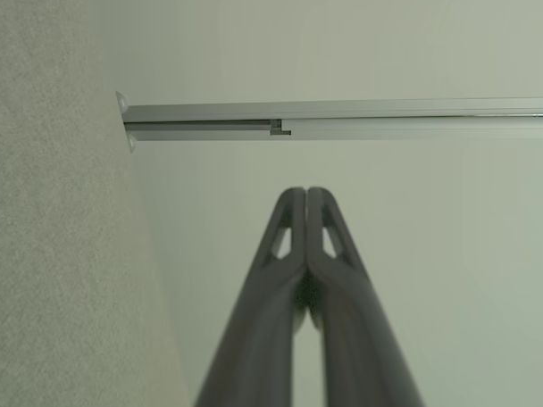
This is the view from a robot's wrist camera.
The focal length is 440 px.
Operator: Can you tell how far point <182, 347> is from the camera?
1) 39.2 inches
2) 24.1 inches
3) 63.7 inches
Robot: 1)
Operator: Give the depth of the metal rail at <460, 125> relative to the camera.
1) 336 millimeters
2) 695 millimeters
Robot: 2)
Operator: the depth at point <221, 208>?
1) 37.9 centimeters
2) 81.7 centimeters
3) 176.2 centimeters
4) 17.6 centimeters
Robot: 2)
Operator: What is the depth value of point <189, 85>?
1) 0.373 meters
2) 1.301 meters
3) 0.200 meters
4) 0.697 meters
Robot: 4)
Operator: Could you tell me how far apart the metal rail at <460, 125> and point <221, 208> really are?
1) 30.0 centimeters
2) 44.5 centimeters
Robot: 2)
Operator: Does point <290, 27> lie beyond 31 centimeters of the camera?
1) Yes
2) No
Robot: 1)
